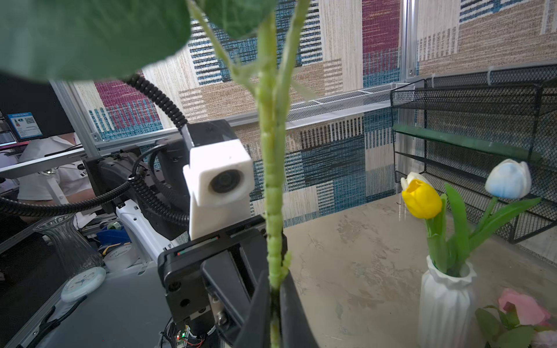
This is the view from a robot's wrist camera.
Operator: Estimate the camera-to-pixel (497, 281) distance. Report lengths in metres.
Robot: 0.424 metres
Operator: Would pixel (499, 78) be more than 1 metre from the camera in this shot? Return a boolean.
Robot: False
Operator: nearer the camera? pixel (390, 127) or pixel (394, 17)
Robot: Pixel (394, 17)
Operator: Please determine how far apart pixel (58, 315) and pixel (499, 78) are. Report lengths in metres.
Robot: 1.274 metres
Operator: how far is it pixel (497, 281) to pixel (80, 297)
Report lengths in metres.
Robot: 1.103 metres
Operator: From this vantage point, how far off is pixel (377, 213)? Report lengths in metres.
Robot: 0.706 metres
